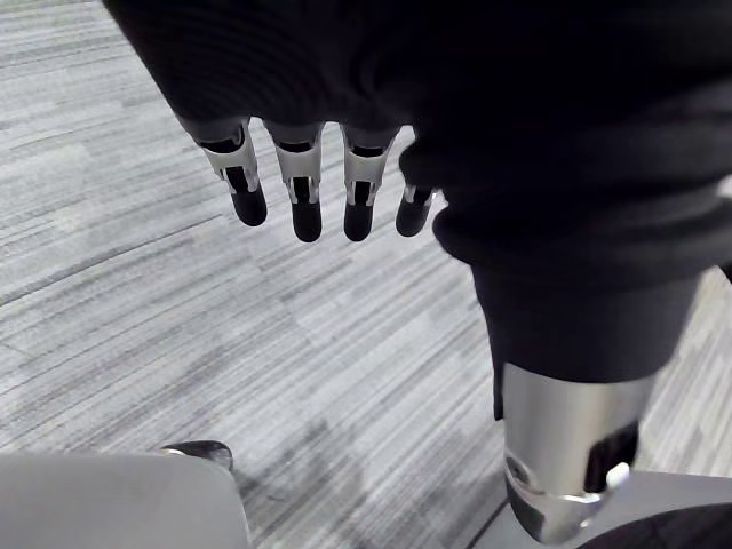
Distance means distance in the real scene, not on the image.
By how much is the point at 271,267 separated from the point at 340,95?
1.975 ft

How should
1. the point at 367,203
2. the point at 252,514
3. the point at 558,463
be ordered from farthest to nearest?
the point at 252,514
the point at 367,203
the point at 558,463

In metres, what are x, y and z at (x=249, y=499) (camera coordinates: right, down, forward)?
(-0.184, 0.314, 0.509)

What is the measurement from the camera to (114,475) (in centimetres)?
18.9

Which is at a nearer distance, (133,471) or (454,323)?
(133,471)

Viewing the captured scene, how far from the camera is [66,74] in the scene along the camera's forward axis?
2.043ft

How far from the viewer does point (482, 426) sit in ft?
2.233

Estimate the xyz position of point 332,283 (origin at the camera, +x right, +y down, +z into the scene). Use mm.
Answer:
(-84, -4, 671)

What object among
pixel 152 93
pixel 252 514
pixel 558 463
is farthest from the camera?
pixel 152 93

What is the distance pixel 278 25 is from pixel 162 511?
240mm

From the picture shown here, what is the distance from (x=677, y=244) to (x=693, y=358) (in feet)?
4.238

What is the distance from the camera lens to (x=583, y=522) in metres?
0.131

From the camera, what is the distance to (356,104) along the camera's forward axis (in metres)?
0.068

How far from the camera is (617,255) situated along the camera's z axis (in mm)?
68

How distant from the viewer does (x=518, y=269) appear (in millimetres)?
66

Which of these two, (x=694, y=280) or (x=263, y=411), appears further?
(x=263, y=411)

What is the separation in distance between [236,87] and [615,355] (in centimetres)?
10.1

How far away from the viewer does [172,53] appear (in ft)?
0.199

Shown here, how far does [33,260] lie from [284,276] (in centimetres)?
36.1

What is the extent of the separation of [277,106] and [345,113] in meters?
0.015

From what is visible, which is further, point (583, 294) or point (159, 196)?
point (159, 196)

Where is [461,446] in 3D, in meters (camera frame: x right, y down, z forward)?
(0.161, 0.303, 0.651)

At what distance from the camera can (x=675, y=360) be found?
967mm
